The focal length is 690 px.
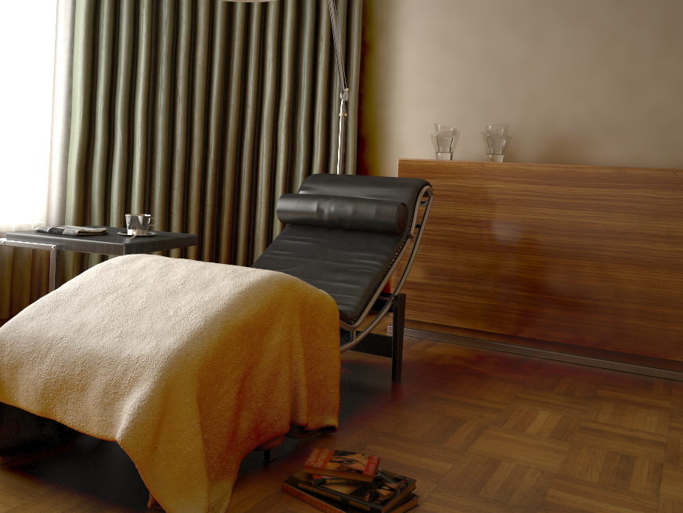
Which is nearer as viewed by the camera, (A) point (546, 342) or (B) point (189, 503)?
(B) point (189, 503)

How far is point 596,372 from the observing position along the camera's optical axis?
3078mm

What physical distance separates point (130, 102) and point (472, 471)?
2513mm

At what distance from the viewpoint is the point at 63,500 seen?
1.69 m

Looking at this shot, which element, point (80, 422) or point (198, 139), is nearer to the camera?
point (80, 422)

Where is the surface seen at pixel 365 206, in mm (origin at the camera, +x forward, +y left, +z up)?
(2774, -97, 202)

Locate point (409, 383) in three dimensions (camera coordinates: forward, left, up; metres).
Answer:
(2.76, -0.27, -0.49)

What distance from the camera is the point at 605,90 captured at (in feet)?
11.3

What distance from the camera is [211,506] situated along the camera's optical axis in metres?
1.68

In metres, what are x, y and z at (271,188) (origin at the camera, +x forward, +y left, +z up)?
(3.86, 0.39, 0.38)

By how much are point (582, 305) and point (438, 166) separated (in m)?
0.93

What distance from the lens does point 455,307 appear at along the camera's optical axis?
343 centimetres

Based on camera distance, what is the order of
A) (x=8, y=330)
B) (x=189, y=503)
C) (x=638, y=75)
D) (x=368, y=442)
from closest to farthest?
(x=189, y=503), (x=8, y=330), (x=368, y=442), (x=638, y=75)

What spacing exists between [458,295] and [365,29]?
169cm

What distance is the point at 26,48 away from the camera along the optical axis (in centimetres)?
320

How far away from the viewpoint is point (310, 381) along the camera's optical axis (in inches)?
83.5

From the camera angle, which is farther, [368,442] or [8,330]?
[368,442]

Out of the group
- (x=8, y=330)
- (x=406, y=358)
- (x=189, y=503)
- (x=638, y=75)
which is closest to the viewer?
(x=189, y=503)

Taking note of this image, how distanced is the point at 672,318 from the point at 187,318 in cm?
219

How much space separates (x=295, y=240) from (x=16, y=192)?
1417 millimetres

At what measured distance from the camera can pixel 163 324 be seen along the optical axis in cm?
171

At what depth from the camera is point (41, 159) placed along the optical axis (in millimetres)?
3381

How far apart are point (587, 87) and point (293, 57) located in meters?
1.58
